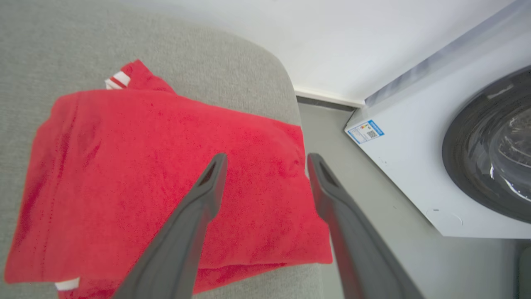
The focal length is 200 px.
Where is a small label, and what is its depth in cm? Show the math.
Location: (364, 130)
Edge pixels: (352, 138), (377, 127)
Size in the image = √((377 − 352)² + (138 − 127)²) = 27 px
Real size ≈ 11.0 cm
Distance from the camera = focal length × real size / size in the image = 200 × 11.0 / 27 = 81.5 cm
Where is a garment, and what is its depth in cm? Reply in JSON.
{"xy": [144, 166], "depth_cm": 14.1}
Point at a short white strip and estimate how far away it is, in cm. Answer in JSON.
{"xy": [66, 285], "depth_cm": 11.5}
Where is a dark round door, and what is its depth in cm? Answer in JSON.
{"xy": [489, 153], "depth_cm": 53.7}
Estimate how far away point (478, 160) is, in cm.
55.1
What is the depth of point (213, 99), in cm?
21.9
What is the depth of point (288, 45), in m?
0.497
